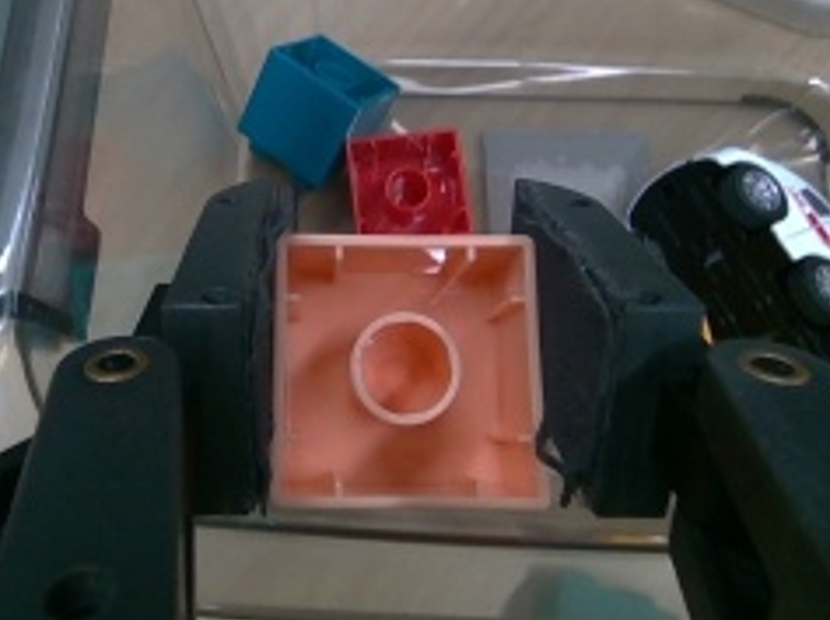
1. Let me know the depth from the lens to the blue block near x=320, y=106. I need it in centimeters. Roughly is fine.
21
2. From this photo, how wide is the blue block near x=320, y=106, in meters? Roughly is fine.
0.03
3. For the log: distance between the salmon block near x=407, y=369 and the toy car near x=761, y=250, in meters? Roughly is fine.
0.14
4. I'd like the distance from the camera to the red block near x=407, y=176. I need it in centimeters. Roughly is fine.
21
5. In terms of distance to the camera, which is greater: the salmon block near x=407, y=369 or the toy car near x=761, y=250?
toy car
